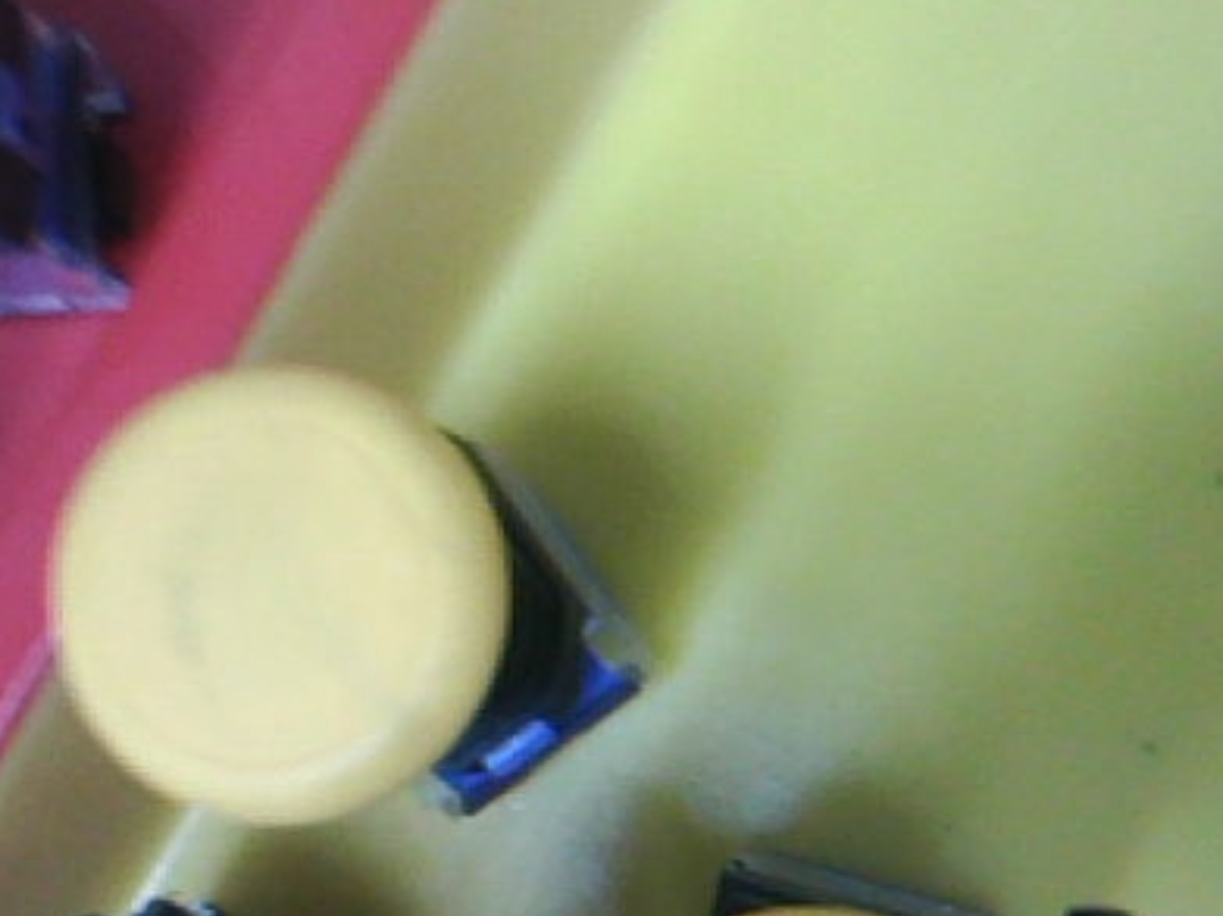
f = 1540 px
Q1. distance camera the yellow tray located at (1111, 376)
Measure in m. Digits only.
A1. 0.195

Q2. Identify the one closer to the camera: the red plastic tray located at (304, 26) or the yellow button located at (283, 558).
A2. yellow button

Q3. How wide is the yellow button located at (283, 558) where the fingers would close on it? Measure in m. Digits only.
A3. 0.038

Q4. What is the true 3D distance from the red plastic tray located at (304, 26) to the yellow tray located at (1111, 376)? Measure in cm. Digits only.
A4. 10.5

